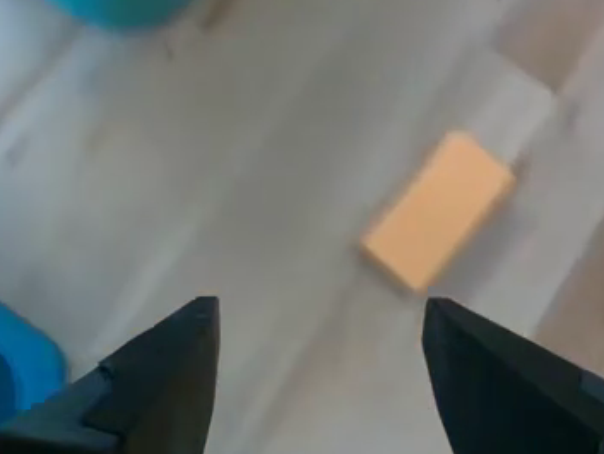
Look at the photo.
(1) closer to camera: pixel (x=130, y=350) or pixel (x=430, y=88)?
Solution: pixel (x=130, y=350)
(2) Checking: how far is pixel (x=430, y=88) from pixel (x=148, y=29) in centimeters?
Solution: 12.0
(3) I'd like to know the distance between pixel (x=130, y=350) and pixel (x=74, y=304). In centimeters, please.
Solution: 14.5
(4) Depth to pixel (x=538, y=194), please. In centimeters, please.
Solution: 23.2
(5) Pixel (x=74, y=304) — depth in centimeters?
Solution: 20.9
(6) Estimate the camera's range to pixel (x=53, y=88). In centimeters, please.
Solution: 22.0
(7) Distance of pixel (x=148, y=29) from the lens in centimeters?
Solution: 22.6
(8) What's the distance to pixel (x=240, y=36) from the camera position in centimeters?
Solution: 23.0
